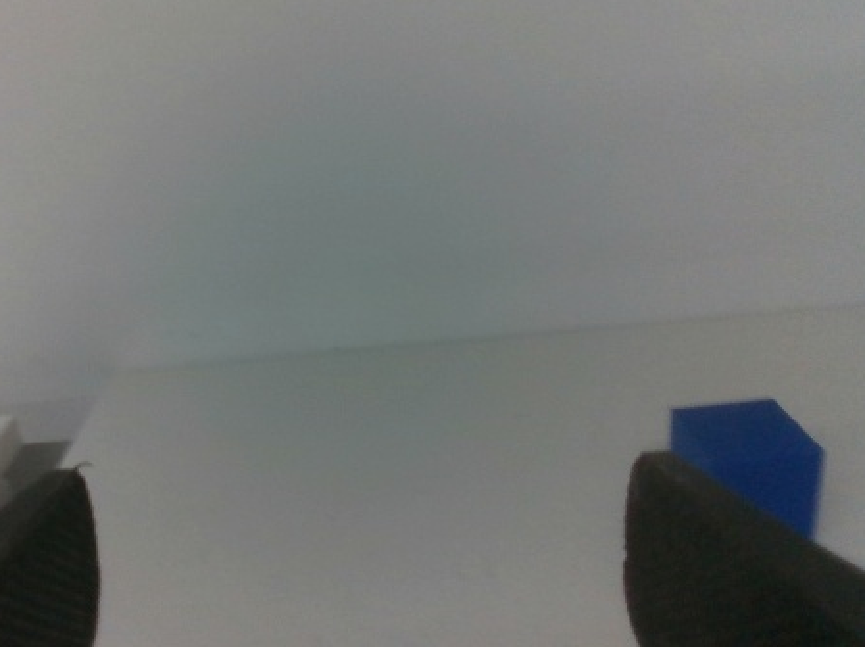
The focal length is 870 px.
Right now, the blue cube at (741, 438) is 33.1 centimeters from the gripper tips.
